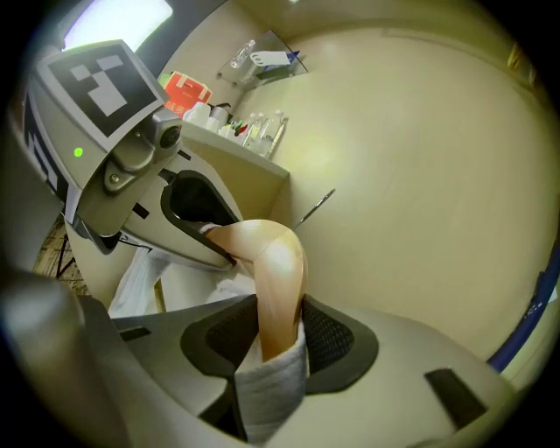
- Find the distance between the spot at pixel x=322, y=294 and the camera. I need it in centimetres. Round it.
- Approximately 34 centimetres.
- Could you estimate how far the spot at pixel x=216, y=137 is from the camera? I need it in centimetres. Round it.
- Approximately 23 centimetres.
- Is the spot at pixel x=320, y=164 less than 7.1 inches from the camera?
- No.
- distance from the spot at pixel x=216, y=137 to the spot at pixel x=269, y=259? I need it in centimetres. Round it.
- Approximately 28 centimetres.
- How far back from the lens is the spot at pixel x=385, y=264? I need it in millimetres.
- Approximately 252 millimetres.
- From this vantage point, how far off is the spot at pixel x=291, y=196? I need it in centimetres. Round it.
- Approximately 42 centimetres.
